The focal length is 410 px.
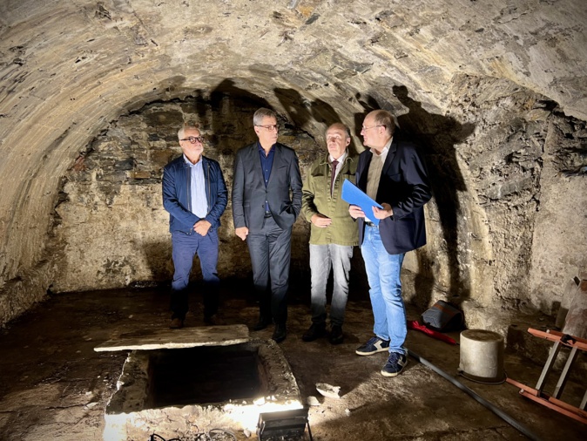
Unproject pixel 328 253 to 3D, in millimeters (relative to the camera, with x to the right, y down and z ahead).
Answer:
(281, 260, 3238)

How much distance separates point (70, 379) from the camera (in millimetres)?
2777

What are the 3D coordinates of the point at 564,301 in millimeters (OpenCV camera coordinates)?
(1824, 542, 2736)

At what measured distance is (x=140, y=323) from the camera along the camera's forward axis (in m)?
3.90

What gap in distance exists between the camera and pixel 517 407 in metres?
2.33

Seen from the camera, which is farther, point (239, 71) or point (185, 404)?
point (239, 71)

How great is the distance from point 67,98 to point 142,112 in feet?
5.52

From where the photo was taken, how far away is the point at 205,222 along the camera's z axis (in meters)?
3.42

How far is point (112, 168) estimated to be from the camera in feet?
16.1

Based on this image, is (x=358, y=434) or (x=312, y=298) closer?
(x=358, y=434)

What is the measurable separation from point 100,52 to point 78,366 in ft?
7.44

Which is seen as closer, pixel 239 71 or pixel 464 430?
pixel 464 430

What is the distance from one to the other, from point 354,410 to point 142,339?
1.42m

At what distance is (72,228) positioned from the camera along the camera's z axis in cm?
481

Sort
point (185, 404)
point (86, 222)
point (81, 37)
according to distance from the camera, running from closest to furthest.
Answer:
point (185, 404) → point (81, 37) → point (86, 222)

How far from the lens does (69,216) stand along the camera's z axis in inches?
189

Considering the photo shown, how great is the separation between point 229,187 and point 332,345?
2739mm

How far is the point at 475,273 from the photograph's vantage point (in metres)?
3.42

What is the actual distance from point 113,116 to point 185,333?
305 centimetres

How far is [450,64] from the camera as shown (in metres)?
2.68

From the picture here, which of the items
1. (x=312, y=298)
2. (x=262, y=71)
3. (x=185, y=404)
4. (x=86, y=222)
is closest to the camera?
(x=185, y=404)

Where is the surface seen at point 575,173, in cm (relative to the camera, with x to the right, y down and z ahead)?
(188, -31, 272)

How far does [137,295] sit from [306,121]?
9.70 feet
